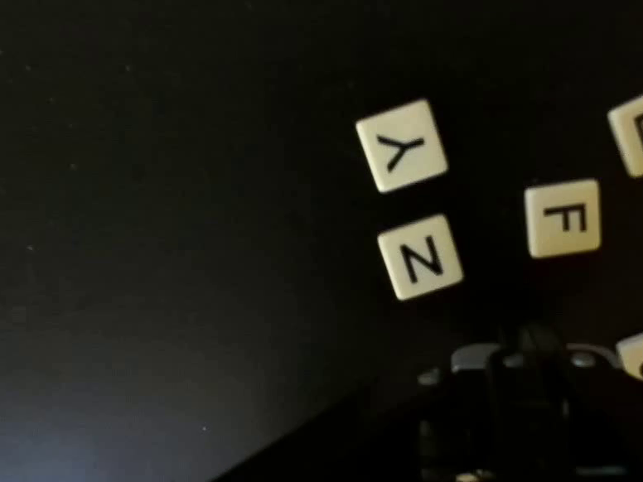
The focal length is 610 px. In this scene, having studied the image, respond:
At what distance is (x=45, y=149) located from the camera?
6.38 inches

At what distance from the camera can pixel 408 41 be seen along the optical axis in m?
0.150

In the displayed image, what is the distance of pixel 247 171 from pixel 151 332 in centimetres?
5.3

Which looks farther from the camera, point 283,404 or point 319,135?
point 283,404

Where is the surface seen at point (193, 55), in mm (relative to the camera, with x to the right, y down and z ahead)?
(-30, -45, 154)

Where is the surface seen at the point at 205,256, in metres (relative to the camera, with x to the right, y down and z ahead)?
(-0.030, 0.004, 0.167)

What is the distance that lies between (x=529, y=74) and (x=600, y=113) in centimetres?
2.2

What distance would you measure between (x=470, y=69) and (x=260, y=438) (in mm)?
119

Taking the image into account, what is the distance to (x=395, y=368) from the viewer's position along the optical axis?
0.172 metres

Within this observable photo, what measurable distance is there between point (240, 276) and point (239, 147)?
3.4 centimetres

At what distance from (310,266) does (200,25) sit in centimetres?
6.5

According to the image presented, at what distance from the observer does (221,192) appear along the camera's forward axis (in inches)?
6.38

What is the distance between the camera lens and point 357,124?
0.506ft

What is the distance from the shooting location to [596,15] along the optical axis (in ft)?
0.476

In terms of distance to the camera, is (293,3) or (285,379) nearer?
(293,3)

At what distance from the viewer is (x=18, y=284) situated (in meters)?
0.172

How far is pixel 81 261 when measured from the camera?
0.169 metres

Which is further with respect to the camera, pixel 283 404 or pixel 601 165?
pixel 283 404

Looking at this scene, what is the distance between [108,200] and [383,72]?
0.077 m

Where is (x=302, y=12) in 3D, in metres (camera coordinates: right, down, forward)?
(-0.004, -0.055, 0.150)

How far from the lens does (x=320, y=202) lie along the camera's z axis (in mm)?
161
